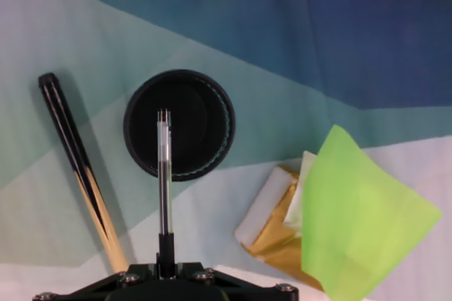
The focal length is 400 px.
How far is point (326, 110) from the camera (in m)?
0.430
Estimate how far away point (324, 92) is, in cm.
42.6
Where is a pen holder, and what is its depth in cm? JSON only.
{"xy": [181, 90], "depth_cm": 40.9}
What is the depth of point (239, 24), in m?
0.405
